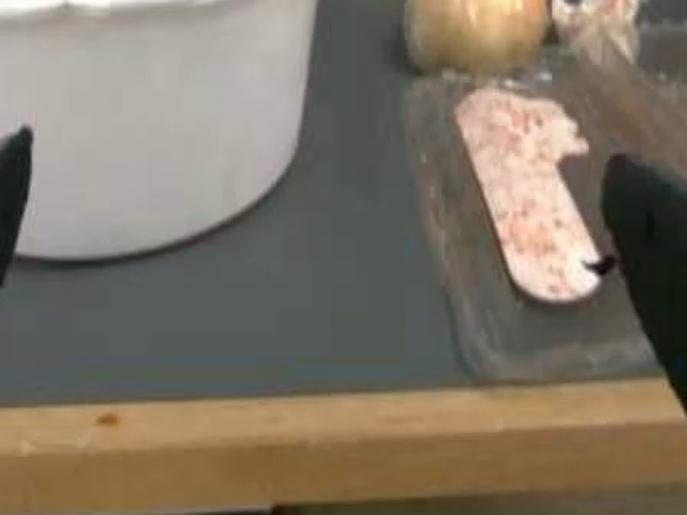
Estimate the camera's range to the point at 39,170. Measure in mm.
About 280 millimeters from the camera.
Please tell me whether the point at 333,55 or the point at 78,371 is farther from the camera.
The point at 333,55 is the farther one.
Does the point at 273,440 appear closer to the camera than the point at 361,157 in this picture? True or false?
true
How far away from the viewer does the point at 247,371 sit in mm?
The point at 247,371 sits about 267 millimeters away.
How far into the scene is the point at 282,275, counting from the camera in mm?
Close to 307 millimeters.
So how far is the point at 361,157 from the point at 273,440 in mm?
It's about 157 millimeters.
